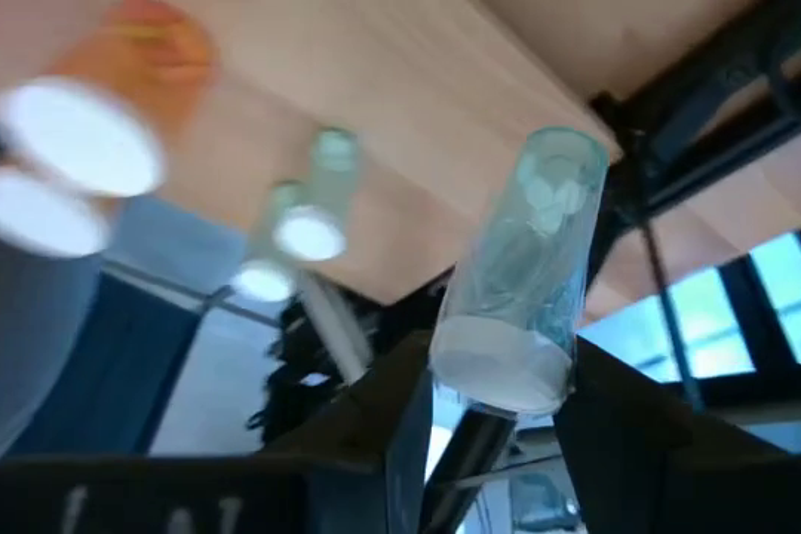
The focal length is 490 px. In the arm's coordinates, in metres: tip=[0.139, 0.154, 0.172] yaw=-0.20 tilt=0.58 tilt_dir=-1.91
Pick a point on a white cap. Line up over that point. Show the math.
White cap: at (496, 361)
Spot straight below the gripper: (513, 30)
Error right in the picture: about -0.002 m
Error up in the picture: about 0.020 m, ignoring height (the point only appears below the landing spot because of the viewpoint)
Picture right, in the arm's axes = (cos(yaw), sin(yaw)) = (cos(-0.20), sin(-0.20)) = (0.980, -0.199)
Picture up, in the arm's axes = (-sin(yaw), cos(yaw)) = (0.199, 0.980)
Move = error right * picture right + error up * picture up = -0.002 * (0.980, -0.199) + 0.020 * (0.199, 0.980) = (0.002, 0.020) m
Goal = tip + move = (0.139, 0.154) + (0.002, 0.020) = (0.141, 0.174) m
Length of the move = sqrt(0.002^2 + 0.020^2) = 0.02010 m
Lined up before the move (within 0.02 m)? 0.02010 >= 0.02, so no
